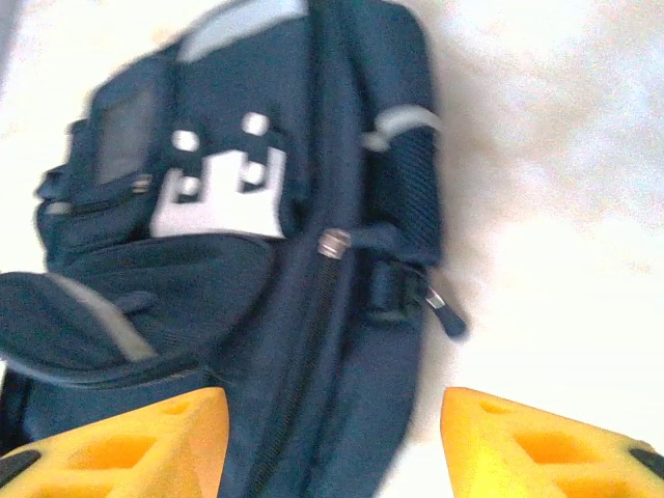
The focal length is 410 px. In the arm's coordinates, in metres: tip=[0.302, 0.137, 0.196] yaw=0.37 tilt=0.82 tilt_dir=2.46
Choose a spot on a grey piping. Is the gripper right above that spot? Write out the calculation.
Grey piping: pixel (122, 334)
Where the gripper would land: (472, 372)
Error right in the picture ≈ -0.117 m
Error up in the picture ≈ 0.020 m
Picture right, in the arm's axes = (cos(yaw), sin(yaw)) = (cos(0.37), sin(0.37)) = (0.932, 0.362)
Picture up, in the arm's axes = (-sin(yaw), cos(yaw)) = (-0.362, 0.932)
Move = error right * picture right + error up * picture up = -0.117 * (0.932, 0.362) + 0.020 * (-0.362, 0.932) = (-0.116, -0.024) m
Target = tip + move = (0.302, 0.137) + (-0.116, -0.024) = (0.186, 0.113) m
Length of the move = sqrt((-0.116)^2 + (-0.024)^2) = 0.118 m
Lined up (within 0.02 m)? 0.118 >= 0.02, so no
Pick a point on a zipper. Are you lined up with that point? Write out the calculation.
Zipper: pixel (335, 241)
Where the gripper would land: (472, 372)
Error right in the picture ≈ -0.053 m
Error up in the picture ≈ 0.071 m
Picture right, in the arm's axes = (cos(yaw), sin(yaw)) = (cos(0.37), sin(0.37)) = (0.932, 0.362)
Picture up, in the arm's axes = (-sin(yaw), cos(yaw)) = (-0.362, 0.932)
Move = error right * picture right + error up * picture up = -0.053 * (0.932, 0.362) + 0.071 * (-0.362, 0.932) = (-0.075, 0.047) m
Target = tip + move = (0.302, 0.137) + (-0.075, 0.047) = (0.227, 0.184) m
Length of the move = sqrt((-0.075)^2 + 0.047^2) = 0.089 m
Lined up (within 0.02 m)? 0.089 >= 0.02, so no
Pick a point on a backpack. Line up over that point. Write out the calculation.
Backpack: pixel (241, 225)
Where the gripper would land: (472, 372)
Error right in the picture ≈ -0.116 m
Error up in the picture ≈ 0.088 m
Picture right, in the arm's axes = (cos(yaw), sin(yaw)) = (cos(0.37), sin(0.37)) = (0.932, 0.362)
Picture up, in the arm's axes = (-sin(yaw), cos(yaw)) = (-0.362, 0.932)
Move = error right * picture right + error up * picture up = -0.116 * (0.932, 0.362) + 0.088 * (-0.362, 0.932) = (-0.140, 0.040) m
Target = tip + move = (0.302, 0.137) + (-0.140, 0.040) = (0.162, 0.177) m
Length of the move = sqrt((-0.140)^2 + 0.040^2) = 0.146 m
Lined up before moving (within 0.02 m)? 0.146 >= 0.02, so no
